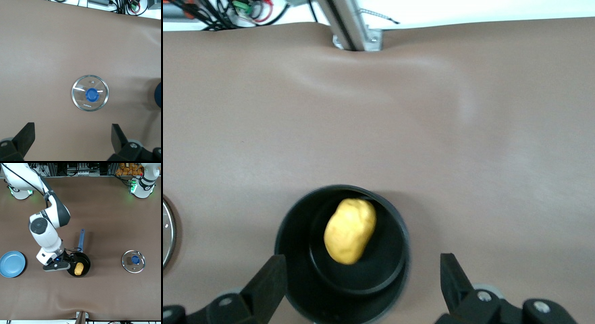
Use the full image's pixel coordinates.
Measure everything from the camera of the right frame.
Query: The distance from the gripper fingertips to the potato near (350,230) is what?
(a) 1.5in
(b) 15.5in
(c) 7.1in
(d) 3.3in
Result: (c)
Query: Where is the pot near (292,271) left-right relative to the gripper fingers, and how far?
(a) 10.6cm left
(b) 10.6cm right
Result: (a)
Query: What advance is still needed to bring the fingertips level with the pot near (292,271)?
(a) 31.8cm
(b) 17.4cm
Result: (b)
